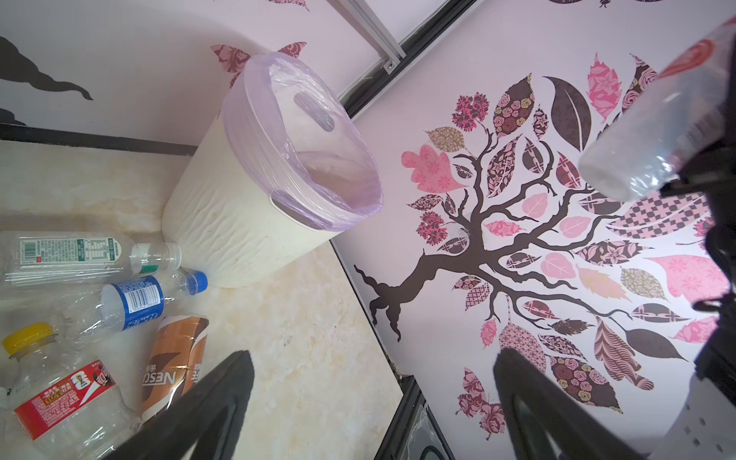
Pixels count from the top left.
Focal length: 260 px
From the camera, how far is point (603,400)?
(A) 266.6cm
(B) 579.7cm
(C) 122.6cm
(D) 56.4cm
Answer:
D
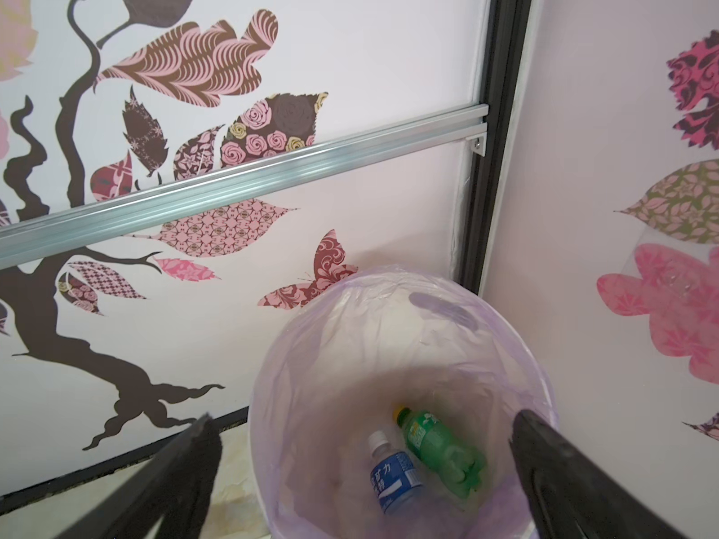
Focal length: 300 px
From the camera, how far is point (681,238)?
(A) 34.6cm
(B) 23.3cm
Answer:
B
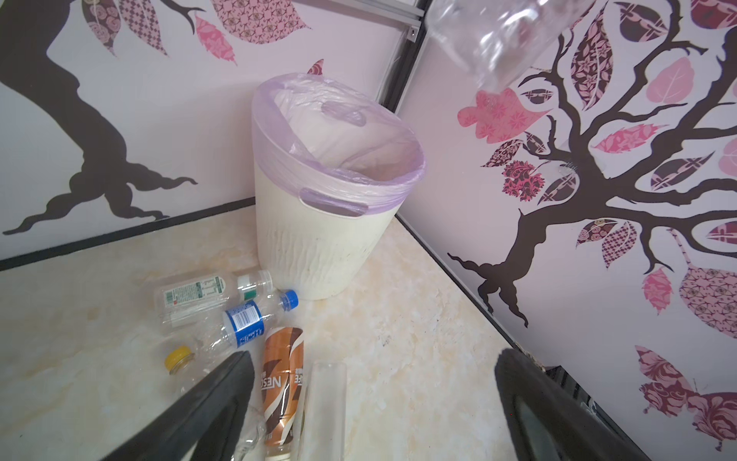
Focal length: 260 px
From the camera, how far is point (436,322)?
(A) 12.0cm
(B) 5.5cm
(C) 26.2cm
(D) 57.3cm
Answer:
D
